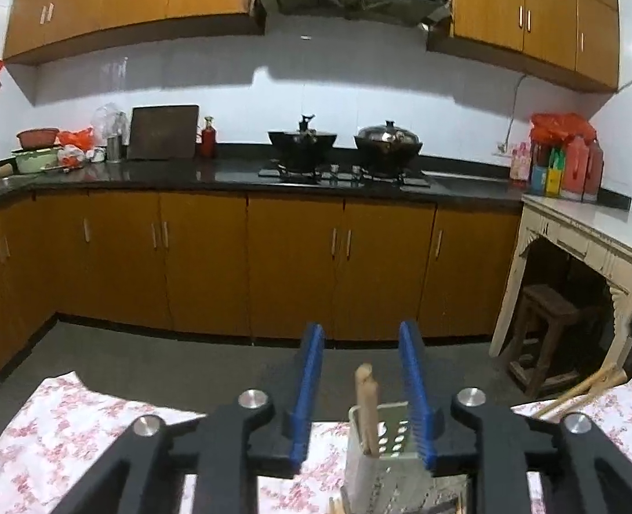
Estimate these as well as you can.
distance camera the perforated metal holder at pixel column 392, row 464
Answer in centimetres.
25.2
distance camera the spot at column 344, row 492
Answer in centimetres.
33.2
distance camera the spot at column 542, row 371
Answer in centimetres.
116.2
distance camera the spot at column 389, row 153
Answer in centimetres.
149.1
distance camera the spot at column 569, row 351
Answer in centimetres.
135.1
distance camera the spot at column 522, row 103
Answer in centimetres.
171.9
